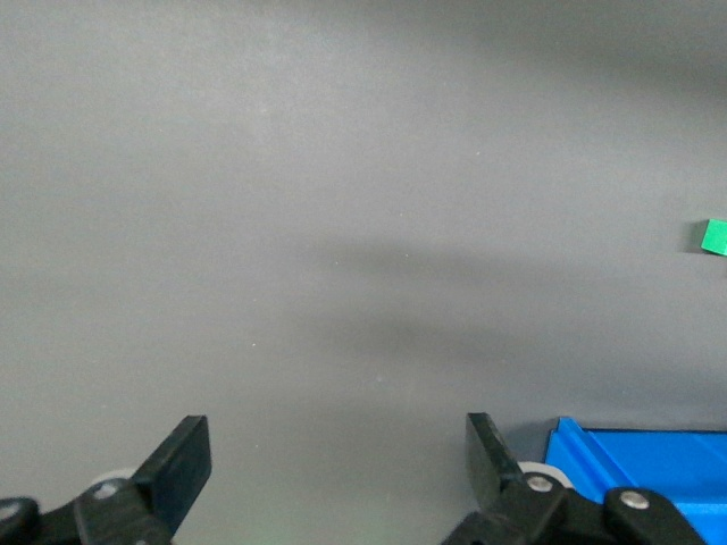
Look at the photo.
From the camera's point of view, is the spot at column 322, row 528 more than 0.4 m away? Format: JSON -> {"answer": true}
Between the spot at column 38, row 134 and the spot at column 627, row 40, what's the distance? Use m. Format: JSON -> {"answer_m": 0.618}
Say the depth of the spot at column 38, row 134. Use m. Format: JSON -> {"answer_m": 0.454}
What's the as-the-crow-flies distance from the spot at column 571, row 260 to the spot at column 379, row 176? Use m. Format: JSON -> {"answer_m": 0.247}
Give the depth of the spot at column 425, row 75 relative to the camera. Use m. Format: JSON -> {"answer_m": 0.452}
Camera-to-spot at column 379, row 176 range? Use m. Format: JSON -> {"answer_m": 0.480}
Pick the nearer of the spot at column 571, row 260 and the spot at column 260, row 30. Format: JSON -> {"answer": "spot at column 260, row 30"}
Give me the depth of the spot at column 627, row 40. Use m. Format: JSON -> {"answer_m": 0.449}
